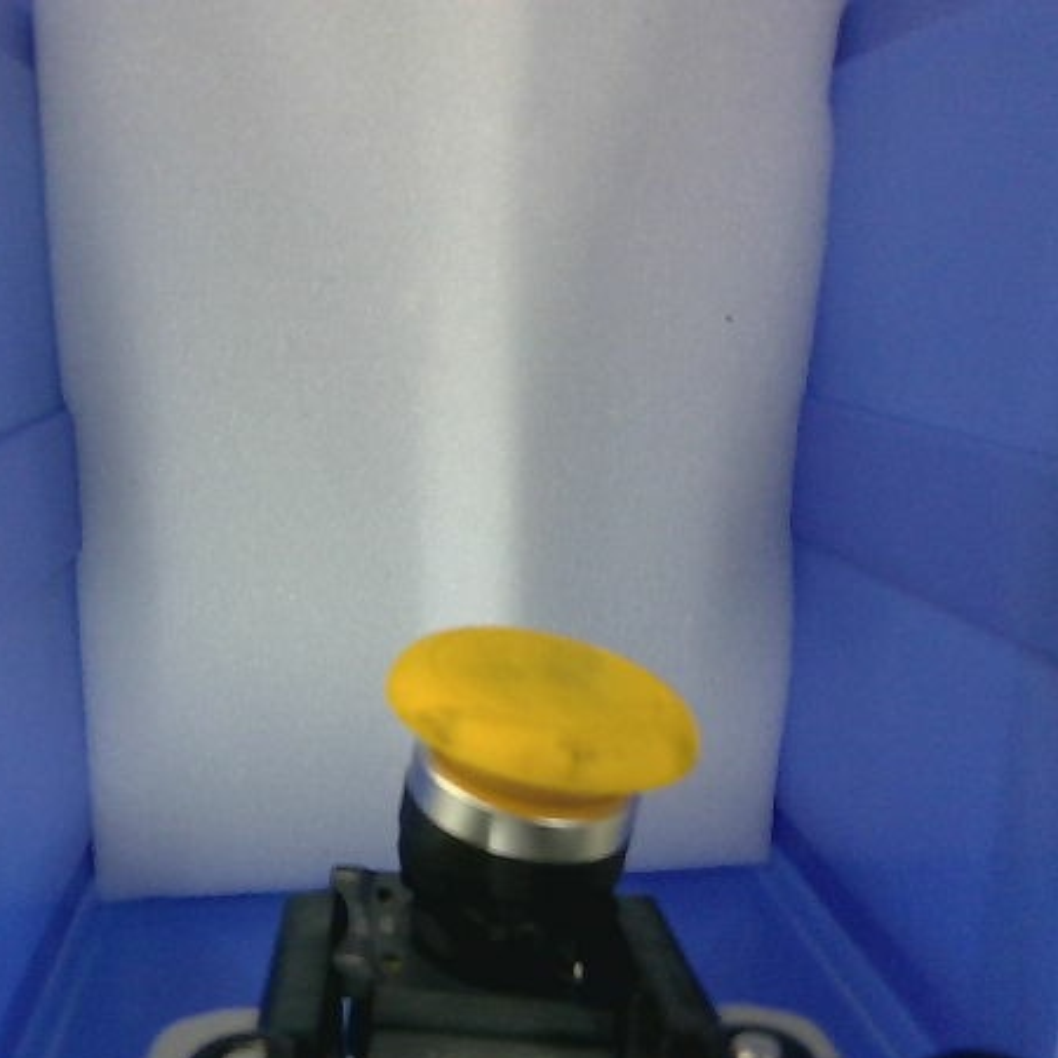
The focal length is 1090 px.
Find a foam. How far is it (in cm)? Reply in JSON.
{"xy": [438, 288], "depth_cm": 24.8}
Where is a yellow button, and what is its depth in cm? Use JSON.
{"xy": [541, 722], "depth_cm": 14.0}
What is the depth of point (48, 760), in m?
0.239
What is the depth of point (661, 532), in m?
0.263
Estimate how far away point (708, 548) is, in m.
0.264
